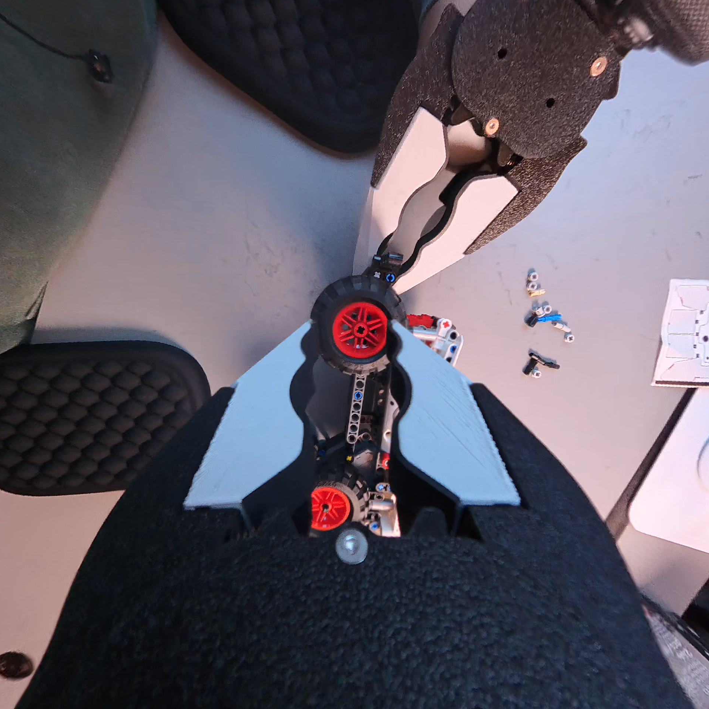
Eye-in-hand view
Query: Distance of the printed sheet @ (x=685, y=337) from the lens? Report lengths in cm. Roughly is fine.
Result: The printed sheet @ (x=685, y=337) is at a depth of 29 cm.
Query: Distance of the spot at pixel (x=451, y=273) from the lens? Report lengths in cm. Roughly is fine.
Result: The spot at pixel (x=451, y=273) is at a depth of 26 cm.
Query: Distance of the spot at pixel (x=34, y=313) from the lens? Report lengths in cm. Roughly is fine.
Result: The spot at pixel (x=34, y=313) is at a depth of 24 cm.
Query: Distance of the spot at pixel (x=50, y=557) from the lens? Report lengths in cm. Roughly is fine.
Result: The spot at pixel (x=50, y=557) is at a depth of 28 cm.
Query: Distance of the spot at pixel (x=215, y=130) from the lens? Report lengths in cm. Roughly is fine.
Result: The spot at pixel (x=215, y=130) is at a depth of 23 cm.
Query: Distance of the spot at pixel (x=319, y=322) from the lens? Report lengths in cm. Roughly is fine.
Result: The spot at pixel (x=319, y=322) is at a depth of 16 cm.
